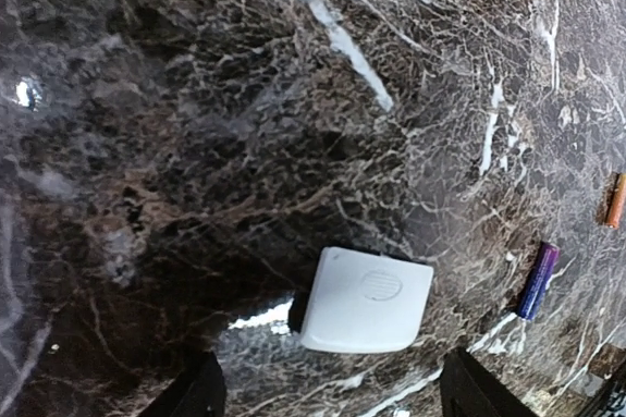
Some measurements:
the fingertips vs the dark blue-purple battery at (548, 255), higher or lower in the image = lower
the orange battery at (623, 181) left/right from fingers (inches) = 9 right
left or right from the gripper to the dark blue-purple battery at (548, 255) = right
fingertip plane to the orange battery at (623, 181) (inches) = 5
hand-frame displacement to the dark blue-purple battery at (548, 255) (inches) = 5 right; 1 down; 3 forward
